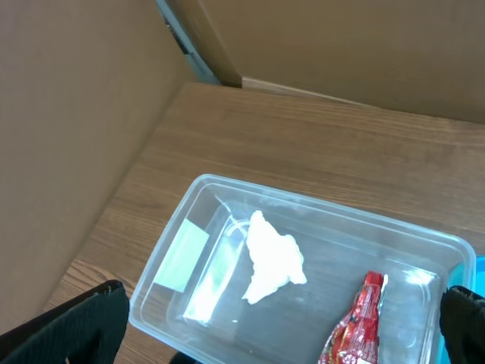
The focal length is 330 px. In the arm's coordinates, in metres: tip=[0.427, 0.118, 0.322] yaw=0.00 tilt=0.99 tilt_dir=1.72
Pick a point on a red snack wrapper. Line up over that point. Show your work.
Red snack wrapper: pixel (351, 348)
Going straight down, the gripper lands at: (342, 350)
Offset right in the picture ≈ 0.009 m
Offset up in the picture ≈ 0.002 m
Picture right, in the arm's axes = (cos(yaw), sin(yaw)) = (cos(0.00), sin(0.00)) = (1.000, 0.000)
Picture up, in the arm's axes = (-sin(yaw), cos(yaw)) = (0.000, 1.000)
Move = offset right * picture right + offset up * picture up = 0.009 * (1.000, 0.000) + 0.002 * (0.000, 1.000) = (0.009, 0.002) m
Goal = tip + move = (0.427, 0.118) + (0.009, 0.002) = (0.436, 0.120) m
Length of the move = sqrt(0.009^2 + 0.002^2) = 0.009 m
Lined up already (within 0.02 m)? 0.009 < 0.02, so yes
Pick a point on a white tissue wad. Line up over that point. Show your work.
White tissue wad: pixel (275, 253)
Going straight down, the gripper lands at: (342, 350)
Offset right in the picture ≈ -0.071 m
Offset up in the picture ≈ 0.104 m
Picture right, in the arm's axes = (cos(yaw), sin(yaw)) = (cos(0.00), sin(0.00)) = (1.000, 0.000)
Picture up, in the arm's axes = (-sin(yaw), cos(yaw)) = (0.000, 1.000)
Move = offset right * picture right + offset up * picture up = -0.071 * (1.000, 0.000) + 0.104 * (0.000, 1.000) = (-0.071, 0.104) m
Goal = tip + move = (0.427, 0.118) + (-0.071, 0.104) = (0.356, 0.222) m
Length of the move = sqrt((-0.071)^2 + 0.104^2) = 0.126 m
Lined up already (within 0.02 m)? 0.126 >= 0.02, so no
